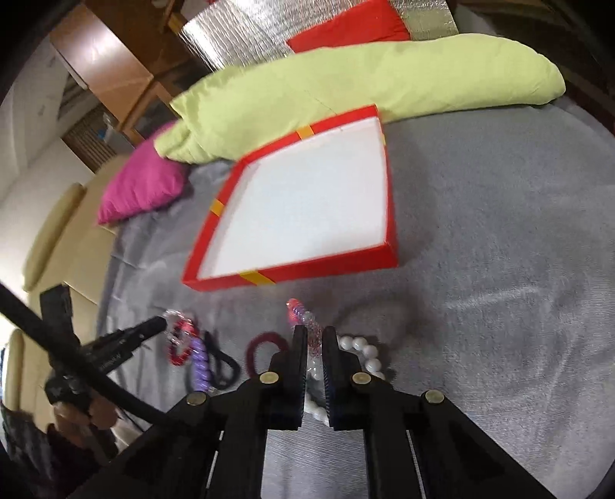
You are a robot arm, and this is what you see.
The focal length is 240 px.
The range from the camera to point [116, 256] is 58.2 cm.
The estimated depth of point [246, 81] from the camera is 32.8 cm.
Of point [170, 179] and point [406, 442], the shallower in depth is point [406, 442].
